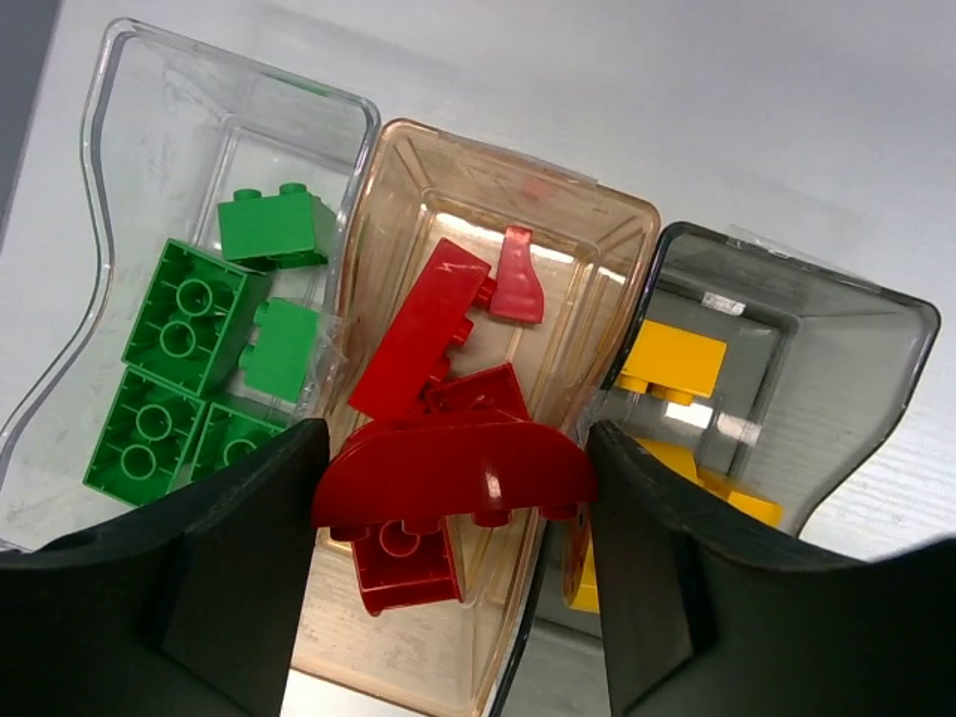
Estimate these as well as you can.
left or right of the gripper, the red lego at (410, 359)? left
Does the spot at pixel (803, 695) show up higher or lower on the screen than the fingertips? lower
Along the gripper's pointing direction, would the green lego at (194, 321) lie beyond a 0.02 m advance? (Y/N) Y
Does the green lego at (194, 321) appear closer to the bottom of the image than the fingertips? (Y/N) N
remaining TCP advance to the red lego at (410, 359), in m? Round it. 0.04 m
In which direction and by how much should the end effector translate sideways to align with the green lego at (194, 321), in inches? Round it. left: 4 in
